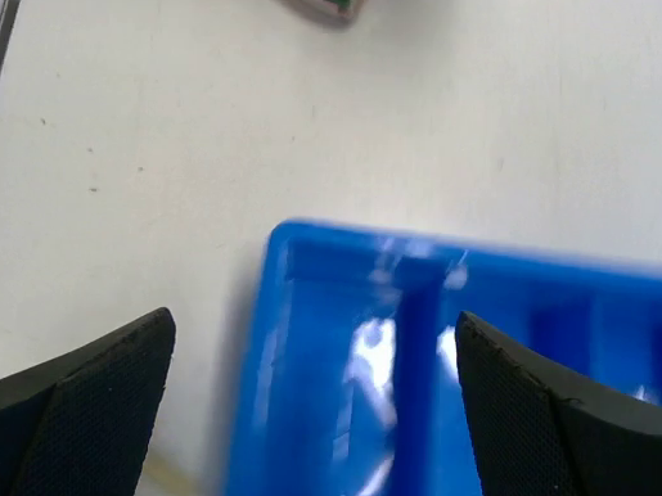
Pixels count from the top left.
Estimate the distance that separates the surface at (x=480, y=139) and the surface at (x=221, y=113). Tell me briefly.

They're about 18.0 centimeters apart.

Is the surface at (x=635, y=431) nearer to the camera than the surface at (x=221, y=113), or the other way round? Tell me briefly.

It looks like the surface at (x=635, y=431) is nearer.

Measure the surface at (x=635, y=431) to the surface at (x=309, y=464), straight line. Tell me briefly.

Estimated: 24.5 centimeters.

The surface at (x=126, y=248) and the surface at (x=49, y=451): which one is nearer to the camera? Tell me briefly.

The surface at (x=49, y=451).

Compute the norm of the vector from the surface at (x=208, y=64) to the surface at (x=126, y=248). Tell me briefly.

approx 14.0 centimeters

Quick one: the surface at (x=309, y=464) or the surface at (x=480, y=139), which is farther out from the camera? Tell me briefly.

The surface at (x=480, y=139) is the more distant one.

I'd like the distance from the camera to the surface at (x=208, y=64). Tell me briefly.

Looks like 35.3 centimeters.

